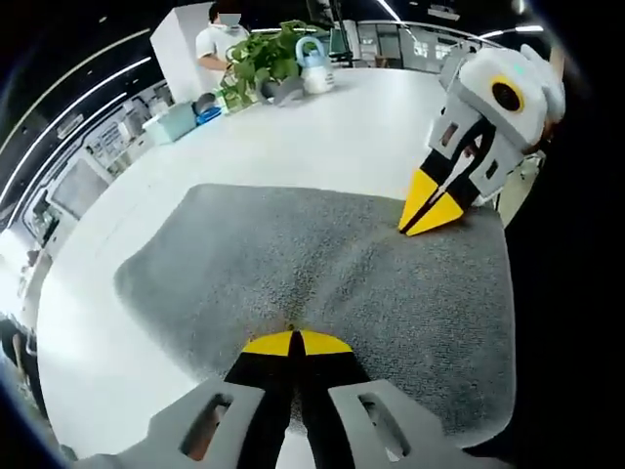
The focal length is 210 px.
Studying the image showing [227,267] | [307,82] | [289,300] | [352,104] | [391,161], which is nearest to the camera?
[289,300]

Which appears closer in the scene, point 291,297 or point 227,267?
point 291,297

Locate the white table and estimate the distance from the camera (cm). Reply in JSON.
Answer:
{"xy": [322, 137], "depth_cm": 30.1}

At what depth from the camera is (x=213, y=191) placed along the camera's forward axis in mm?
236

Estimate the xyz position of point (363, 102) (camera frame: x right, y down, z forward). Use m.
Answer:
(0.147, -0.336, 0.418)

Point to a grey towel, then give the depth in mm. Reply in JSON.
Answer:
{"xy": [293, 264], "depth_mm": 147}

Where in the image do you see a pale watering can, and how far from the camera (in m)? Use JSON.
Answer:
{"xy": [314, 68], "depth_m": 0.481}

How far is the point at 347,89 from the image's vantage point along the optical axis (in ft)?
1.800

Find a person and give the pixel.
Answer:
[225,24]

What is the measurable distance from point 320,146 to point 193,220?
0.201m

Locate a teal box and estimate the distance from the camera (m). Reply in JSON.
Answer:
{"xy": [171, 122], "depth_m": 0.559}

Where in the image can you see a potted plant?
(264,49)

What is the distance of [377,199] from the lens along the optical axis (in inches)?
7.01

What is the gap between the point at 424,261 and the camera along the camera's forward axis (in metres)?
0.128

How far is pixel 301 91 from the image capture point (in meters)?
0.494

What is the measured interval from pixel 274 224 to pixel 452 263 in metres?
0.148

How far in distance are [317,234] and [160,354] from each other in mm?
172

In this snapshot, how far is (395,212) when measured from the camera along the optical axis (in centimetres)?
16.6

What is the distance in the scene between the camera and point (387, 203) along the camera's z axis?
173mm

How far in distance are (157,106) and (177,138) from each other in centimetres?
275.5

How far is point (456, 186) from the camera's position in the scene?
122 mm

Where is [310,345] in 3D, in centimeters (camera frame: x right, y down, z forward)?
(0.3, 5.0, 8.7)

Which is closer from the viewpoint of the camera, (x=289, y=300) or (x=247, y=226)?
(x=289, y=300)
